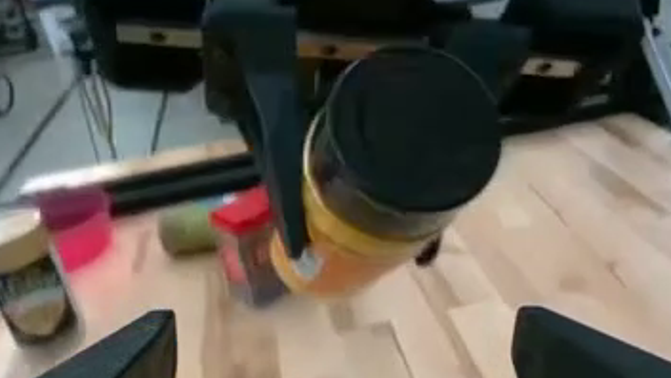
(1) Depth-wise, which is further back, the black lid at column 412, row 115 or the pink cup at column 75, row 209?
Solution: The pink cup is further.
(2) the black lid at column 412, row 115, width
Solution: That'd be about 4.1 centimetres.
